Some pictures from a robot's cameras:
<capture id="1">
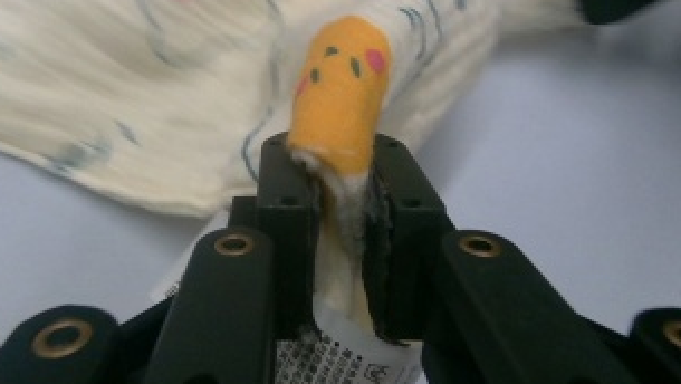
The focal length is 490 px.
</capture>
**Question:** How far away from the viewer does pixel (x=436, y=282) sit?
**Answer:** 7.7 cm.

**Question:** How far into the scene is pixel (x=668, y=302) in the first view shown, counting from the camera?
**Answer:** 16.3 cm.

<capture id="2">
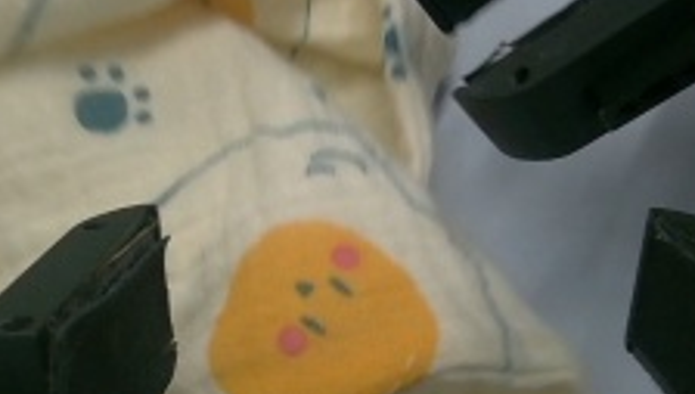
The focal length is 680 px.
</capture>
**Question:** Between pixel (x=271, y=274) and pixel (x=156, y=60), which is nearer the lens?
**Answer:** Pixel (x=271, y=274).

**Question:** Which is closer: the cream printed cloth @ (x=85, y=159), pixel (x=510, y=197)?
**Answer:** The cream printed cloth @ (x=85, y=159).

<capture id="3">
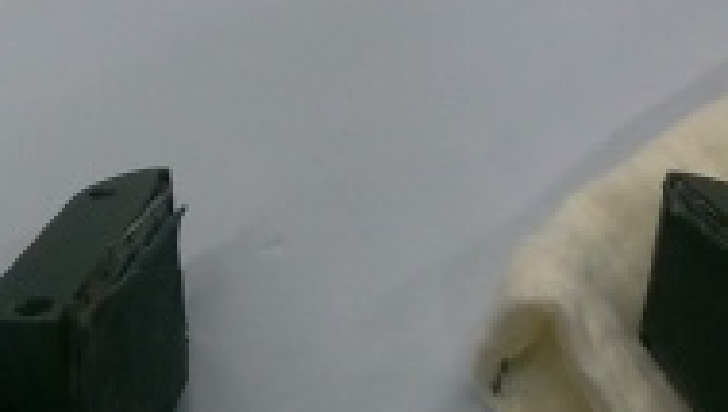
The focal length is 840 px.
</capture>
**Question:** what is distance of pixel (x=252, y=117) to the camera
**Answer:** 12.4 cm.

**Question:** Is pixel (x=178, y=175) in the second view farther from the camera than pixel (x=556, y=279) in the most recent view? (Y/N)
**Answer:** Y.

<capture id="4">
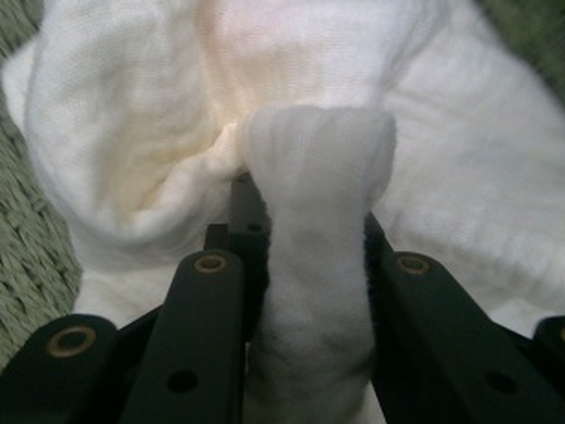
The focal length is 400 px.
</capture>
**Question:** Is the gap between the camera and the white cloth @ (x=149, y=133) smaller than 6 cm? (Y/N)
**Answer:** N.

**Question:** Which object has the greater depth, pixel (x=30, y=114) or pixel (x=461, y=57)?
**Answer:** Pixel (x=461, y=57).

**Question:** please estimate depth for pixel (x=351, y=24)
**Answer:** 10.2 cm.

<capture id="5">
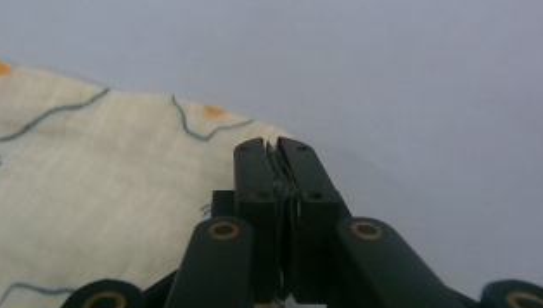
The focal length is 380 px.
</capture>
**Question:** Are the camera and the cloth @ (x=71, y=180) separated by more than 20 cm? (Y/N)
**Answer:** N.

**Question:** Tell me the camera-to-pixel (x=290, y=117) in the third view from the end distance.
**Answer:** 12.4 cm.

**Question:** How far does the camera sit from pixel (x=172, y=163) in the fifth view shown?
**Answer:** 10.1 cm.

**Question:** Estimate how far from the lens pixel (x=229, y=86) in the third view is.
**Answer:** 12.6 cm.

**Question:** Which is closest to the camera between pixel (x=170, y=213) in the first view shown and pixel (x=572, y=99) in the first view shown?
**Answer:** Pixel (x=170, y=213) in the first view shown.

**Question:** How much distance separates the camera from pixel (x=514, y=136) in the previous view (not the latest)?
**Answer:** 11.4 cm.

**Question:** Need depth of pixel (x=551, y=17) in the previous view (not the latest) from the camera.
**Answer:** 12.1 cm.

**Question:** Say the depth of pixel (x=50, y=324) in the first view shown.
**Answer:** 5.9 cm.

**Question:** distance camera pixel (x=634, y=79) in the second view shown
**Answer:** 11.1 cm.

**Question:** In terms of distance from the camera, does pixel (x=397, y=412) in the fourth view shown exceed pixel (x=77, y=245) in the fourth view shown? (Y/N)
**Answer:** N.

